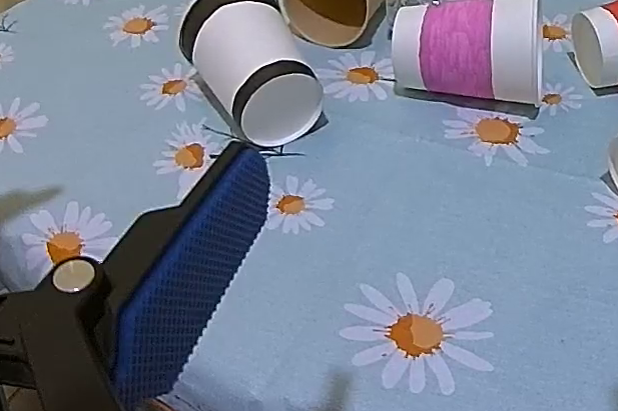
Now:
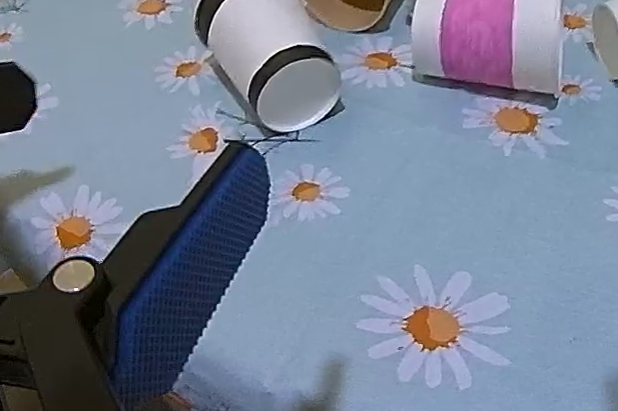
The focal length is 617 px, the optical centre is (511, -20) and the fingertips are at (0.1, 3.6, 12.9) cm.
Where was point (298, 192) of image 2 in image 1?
[283, 205]
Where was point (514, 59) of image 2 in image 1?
[493, 70]
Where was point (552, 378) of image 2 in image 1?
[540, 380]
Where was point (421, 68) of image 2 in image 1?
[402, 81]
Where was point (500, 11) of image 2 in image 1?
[478, 23]
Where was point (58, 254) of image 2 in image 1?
[51, 265]
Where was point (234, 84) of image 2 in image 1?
[219, 100]
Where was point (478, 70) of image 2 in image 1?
[457, 82]
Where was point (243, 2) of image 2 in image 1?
[226, 20]
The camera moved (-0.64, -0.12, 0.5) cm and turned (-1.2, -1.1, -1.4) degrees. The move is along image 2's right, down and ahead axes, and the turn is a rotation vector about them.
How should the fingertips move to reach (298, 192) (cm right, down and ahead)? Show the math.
Same point in image 1: (283, 205)
Lens distortion: too large to triangulate
Depth ≈ 29.4 cm
Right of the camera ≈ -11.1 cm
Down from the camera ≈ 11.1 cm
Offset = (right, down, depth) − fingertips = (-11.1, 11.1, 29.4) − (0.1, 3.6, 12.9) = (-11.2, 7.5, 16.5) cm
Between the fingers? no
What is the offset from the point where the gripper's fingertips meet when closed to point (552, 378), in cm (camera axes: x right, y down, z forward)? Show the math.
Same point in image 1: (540, 380)
Lens distortion: too large to triangulate
Depth ≈ 21.3 cm
Right of the camera ≈ 1.7 cm
Down from the camera ≈ 16.3 cm
Offset = (right, down, depth) − fingertips = (1.7, 16.3, 21.3) − (0.1, 3.6, 12.9) = (1.6, 12.7, 8.4) cm
Between the fingers? no
